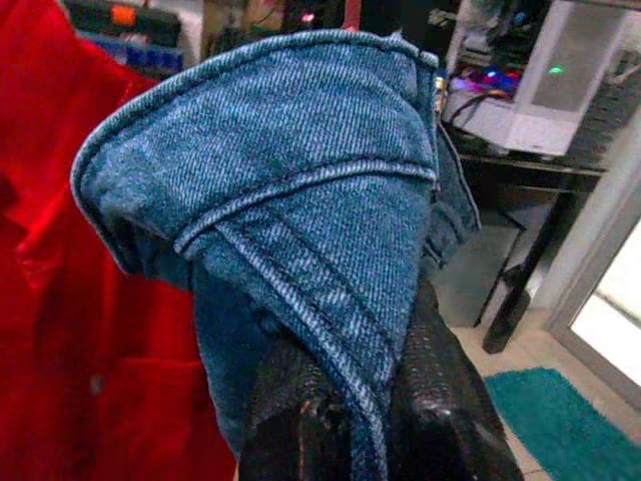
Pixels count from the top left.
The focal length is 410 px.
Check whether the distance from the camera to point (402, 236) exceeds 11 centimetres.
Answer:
nope
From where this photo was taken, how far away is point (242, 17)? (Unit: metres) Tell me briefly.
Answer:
Seen from the camera, point (242, 17) lies at a depth of 1.050 metres.
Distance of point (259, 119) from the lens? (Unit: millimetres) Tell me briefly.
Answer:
Point (259, 119) has a depth from the camera of 76 millimetres.
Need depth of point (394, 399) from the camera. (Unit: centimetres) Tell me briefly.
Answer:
Relative to the camera, point (394, 399) sits at a depth of 6.1 centimetres.
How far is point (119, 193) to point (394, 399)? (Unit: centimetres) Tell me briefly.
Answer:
The distance from point (119, 193) to point (394, 399) is 6.7 centimetres.
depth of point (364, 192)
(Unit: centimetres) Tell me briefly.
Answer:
Relative to the camera, point (364, 192) sits at a depth of 7.6 centimetres.
